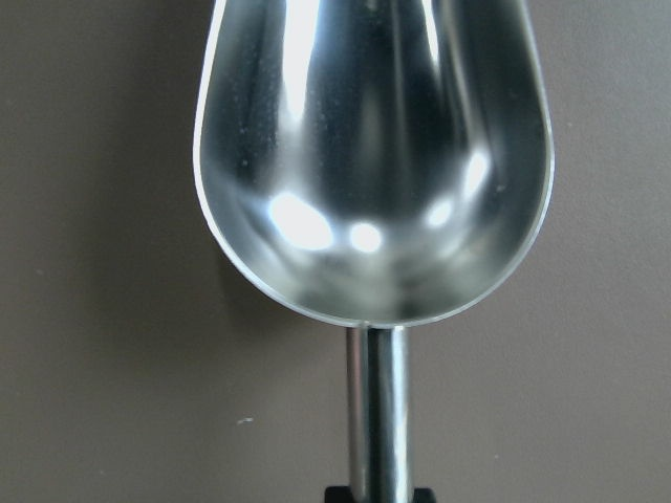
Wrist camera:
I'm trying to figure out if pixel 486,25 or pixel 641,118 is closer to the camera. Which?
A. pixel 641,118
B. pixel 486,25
B
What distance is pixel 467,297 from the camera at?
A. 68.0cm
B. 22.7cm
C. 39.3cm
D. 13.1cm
D
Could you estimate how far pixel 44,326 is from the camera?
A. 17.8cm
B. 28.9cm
A
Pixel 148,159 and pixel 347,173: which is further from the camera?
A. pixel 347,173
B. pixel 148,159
B
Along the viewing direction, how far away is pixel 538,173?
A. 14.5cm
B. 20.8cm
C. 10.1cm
A
